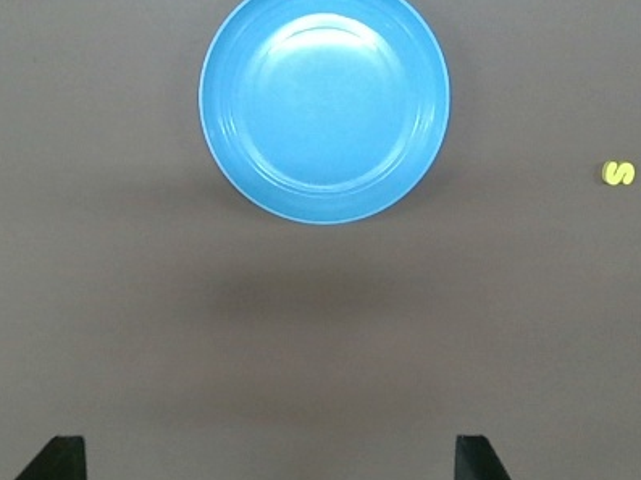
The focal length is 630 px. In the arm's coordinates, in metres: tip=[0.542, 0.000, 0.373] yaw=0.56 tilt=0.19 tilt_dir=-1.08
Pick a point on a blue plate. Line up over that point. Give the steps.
Blue plate: at (326, 84)
Where the gripper would land: (304, 163)
Gap right in the picture ≈ 0.019 m
Gap up in the picture ≈ 0.064 m
Picture right, in the arm's axes = (cos(yaw), sin(yaw)) = (cos(0.56), sin(0.56)) = (0.847, 0.531)
Picture up, in the arm's axes = (-sin(yaw), cos(yaw)) = (-0.531, 0.847)
Move = gap right * picture right + gap up * picture up = 0.019 * (0.847, 0.531) + 0.064 * (-0.531, 0.847) = (-0.018, 0.064) m
Target = tip + move = (0.542, 0.000) + (-0.018, 0.064) = (0.524, 0.064) m
Length of the move = sqrt((-0.018)^2 + 0.064^2) = 0.066 m
Lined up to begin with (within 0.02 m)? 0.066 >= 0.02, so no
